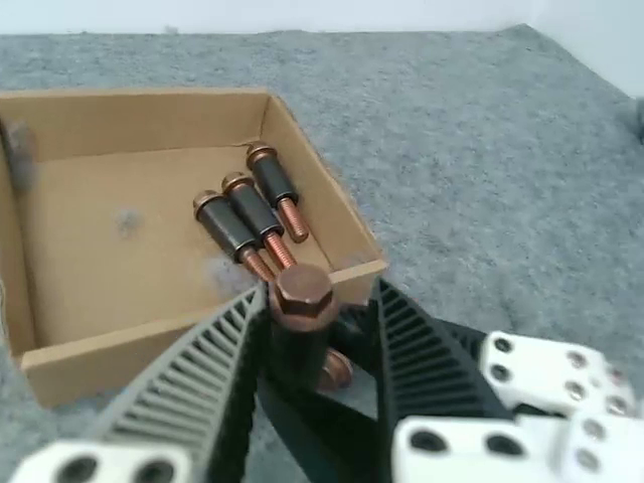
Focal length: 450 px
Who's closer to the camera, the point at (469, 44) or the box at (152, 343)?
The box at (152, 343).
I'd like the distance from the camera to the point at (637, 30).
52.6 cm.
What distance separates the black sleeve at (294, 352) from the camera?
12.3 cm.
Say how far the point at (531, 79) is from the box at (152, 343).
47.8 cm.
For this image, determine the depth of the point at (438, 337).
10.5 cm.
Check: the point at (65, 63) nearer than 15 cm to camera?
No.
